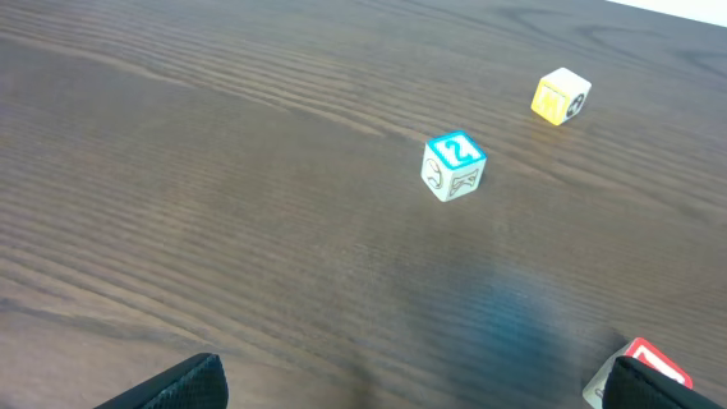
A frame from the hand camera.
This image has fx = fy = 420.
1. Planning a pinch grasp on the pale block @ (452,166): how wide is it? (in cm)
~4.3 centimeters
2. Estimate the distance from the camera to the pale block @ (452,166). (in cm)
~25.5 centimeters
